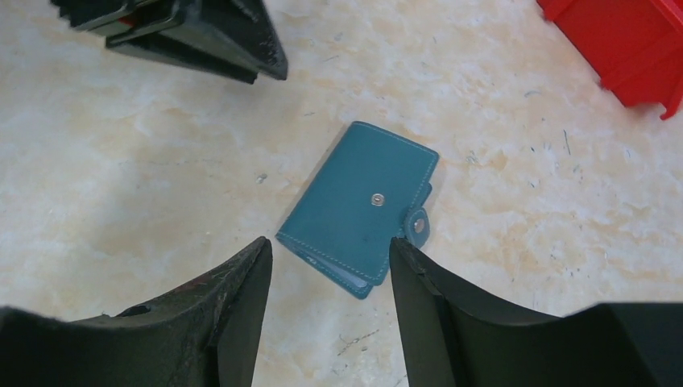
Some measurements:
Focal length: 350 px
how about pixel (542, 294), is it farther than 100 mm from the camera
Yes or no? -> Yes
Camera-to-pixel (334, 147) range? No need to be exact. -> 256 mm
what is distance of pixel (382, 367) to the camera
No need to be exact. -> 233 mm
i need the depth for pixel (625, 197)
No need to be exact. -> 311 mm
Find the distance between pixel (4, 216) and the camera. No need to be exact. -> 218 mm
